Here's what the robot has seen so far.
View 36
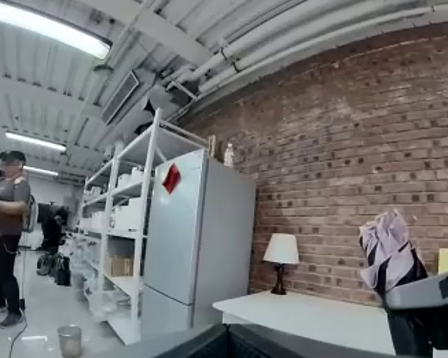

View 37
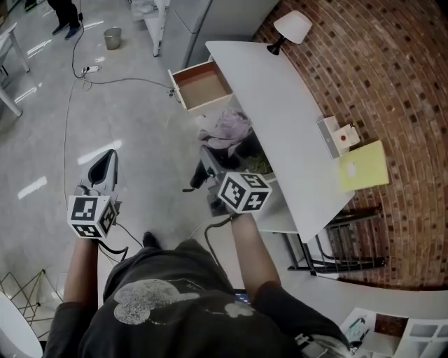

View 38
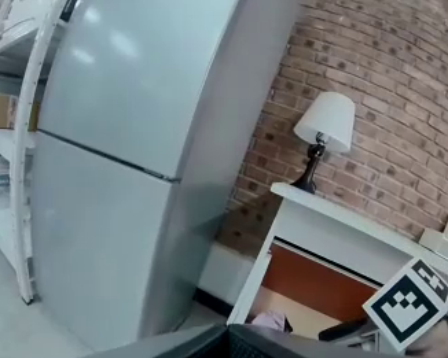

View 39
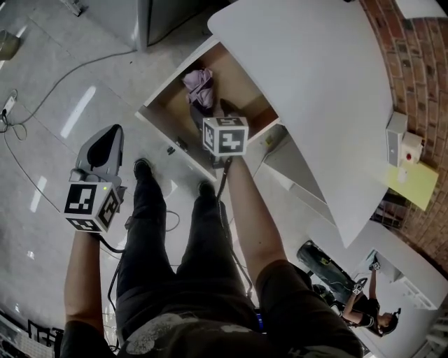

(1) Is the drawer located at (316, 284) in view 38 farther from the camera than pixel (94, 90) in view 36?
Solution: No.
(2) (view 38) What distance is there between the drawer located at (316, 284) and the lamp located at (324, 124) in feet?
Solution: Approx. 1.7 ft.
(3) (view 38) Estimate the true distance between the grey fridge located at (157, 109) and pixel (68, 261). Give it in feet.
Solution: Approx. 1.6 ft.
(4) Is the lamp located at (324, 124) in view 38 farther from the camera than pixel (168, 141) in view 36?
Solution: No.
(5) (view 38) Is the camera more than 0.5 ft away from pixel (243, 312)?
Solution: Yes.
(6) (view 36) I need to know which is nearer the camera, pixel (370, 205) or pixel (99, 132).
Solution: Pixel (370, 205).
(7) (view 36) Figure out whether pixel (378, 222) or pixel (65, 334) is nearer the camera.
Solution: Pixel (378, 222).
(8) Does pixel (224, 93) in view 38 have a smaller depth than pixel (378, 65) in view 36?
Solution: Yes.
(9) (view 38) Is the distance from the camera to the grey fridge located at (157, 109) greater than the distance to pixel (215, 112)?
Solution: No.
